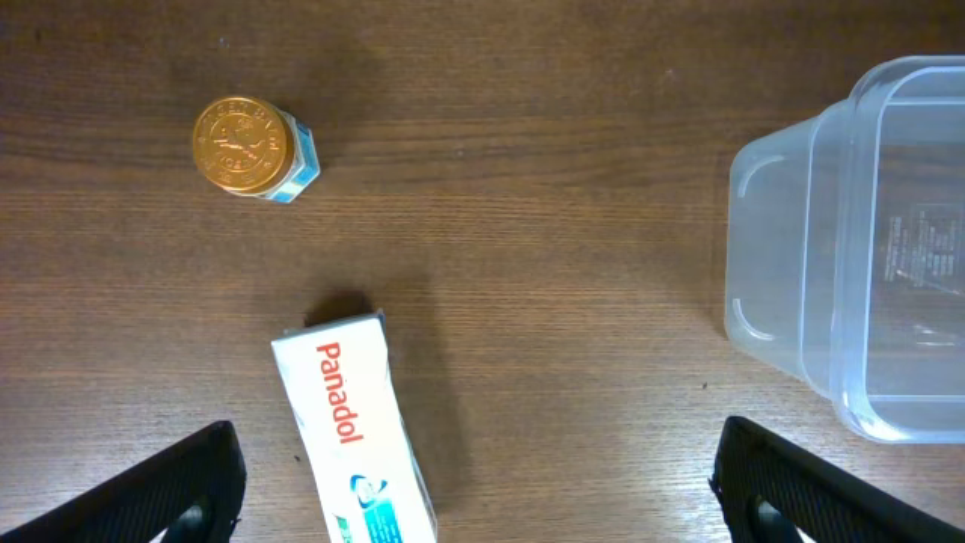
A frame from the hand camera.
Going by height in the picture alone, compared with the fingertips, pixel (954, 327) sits higher.
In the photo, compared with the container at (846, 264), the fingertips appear lower.
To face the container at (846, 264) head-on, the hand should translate 124 millimetres to the right and 2 millimetres up.
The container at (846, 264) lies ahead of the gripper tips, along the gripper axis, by 80 millimetres.
